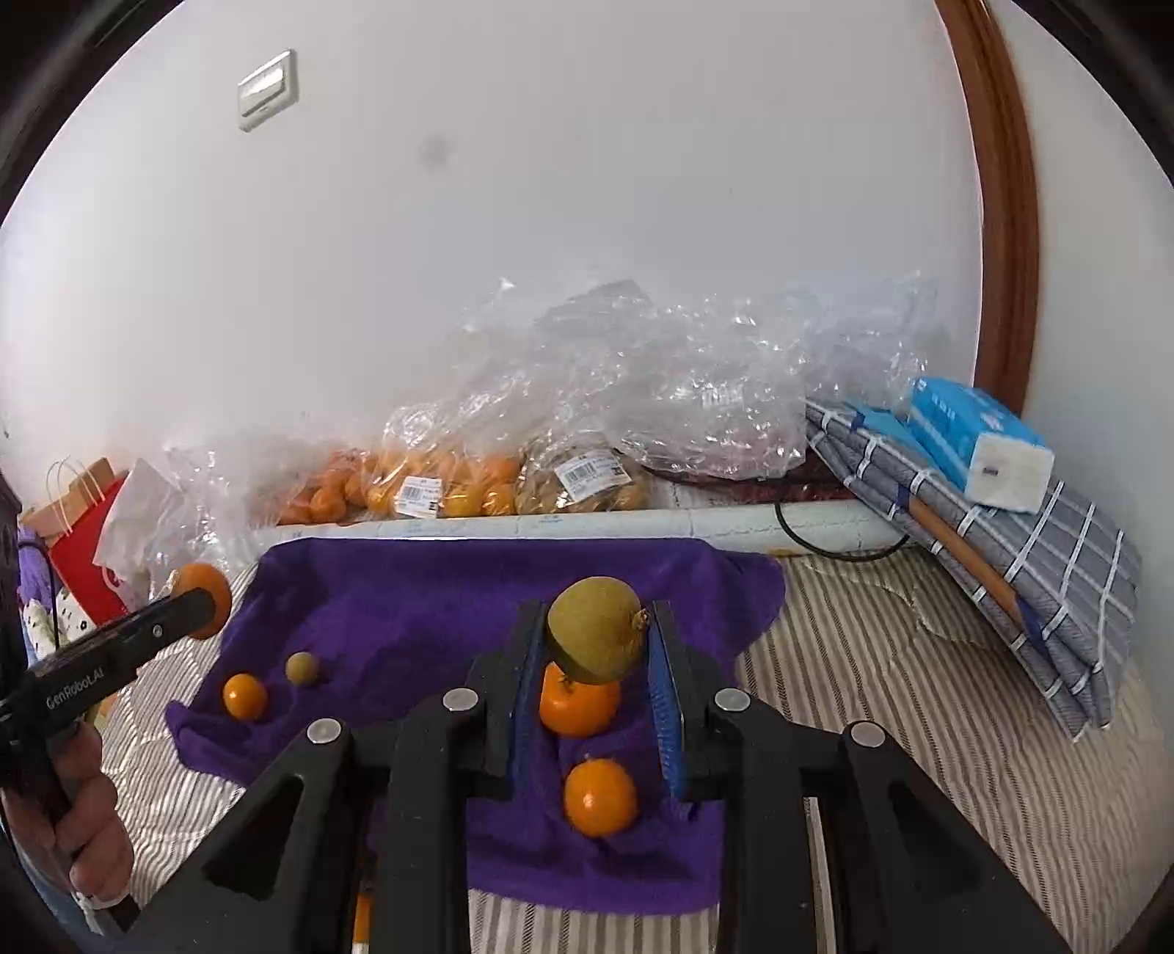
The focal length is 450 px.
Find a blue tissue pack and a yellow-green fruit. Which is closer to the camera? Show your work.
Blue tissue pack: pixel (976, 442), depth ≈ 23.6 cm
Yellow-green fruit: pixel (596, 621), depth ≈ 10.7 cm
Comparison: 10.7 < 23.6
Closer to the camera: yellow-green fruit
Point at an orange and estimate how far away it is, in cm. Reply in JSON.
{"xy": [596, 793], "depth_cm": 15.9}
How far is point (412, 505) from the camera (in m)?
0.391
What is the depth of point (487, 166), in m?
0.328
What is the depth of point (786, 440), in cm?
29.5
